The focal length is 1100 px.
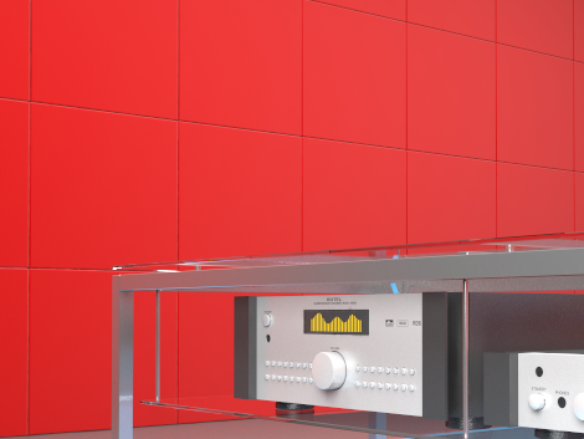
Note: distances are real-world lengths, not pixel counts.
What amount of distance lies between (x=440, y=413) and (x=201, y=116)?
2679mm

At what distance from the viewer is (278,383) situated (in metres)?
1.47

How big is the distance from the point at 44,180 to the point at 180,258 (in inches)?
20.3

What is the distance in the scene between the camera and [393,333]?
4.23 feet

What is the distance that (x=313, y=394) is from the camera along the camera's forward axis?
141cm

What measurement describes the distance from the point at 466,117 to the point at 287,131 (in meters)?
0.90

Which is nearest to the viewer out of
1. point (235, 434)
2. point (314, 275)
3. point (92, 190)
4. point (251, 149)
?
point (314, 275)

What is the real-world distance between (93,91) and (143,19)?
12.1 inches

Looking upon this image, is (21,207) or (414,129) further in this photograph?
(414,129)

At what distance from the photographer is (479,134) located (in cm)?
453

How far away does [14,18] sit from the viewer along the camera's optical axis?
3428 mm

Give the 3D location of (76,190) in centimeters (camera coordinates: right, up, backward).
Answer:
(-66, 8, -350)

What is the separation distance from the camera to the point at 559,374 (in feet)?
3.53

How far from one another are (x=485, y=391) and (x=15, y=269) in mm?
2450

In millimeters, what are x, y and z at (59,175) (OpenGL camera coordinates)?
(-705, 129, -3470)

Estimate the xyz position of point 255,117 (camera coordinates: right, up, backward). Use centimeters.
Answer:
(-12, 35, -390)

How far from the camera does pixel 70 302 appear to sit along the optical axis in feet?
11.3

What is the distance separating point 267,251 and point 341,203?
0.38 metres

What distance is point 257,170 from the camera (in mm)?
3890

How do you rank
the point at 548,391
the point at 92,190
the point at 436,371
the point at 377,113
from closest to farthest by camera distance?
1. the point at 548,391
2. the point at 436,371
3. the point at 92,190
4. the point at 377,113

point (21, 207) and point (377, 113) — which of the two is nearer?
point (21, 207)

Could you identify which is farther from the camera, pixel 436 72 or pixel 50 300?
pixel 436 72

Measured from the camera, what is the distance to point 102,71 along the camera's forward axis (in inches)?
141
